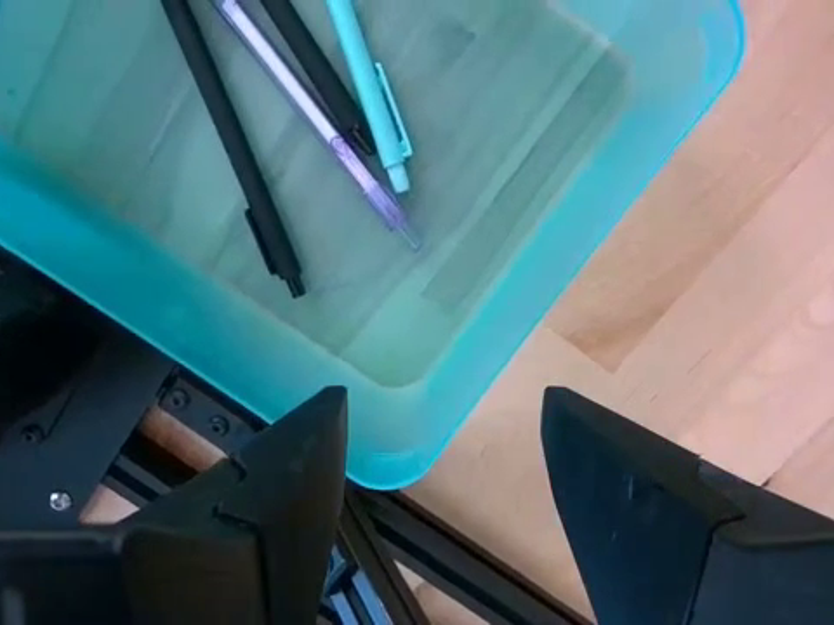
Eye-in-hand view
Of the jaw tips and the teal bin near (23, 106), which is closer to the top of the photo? the teal bin near (23, 106)
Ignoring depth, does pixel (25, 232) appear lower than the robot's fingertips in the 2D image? no
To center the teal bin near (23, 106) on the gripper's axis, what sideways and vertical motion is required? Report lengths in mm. left 175 / up 59
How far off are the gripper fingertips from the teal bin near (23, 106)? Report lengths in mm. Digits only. 244
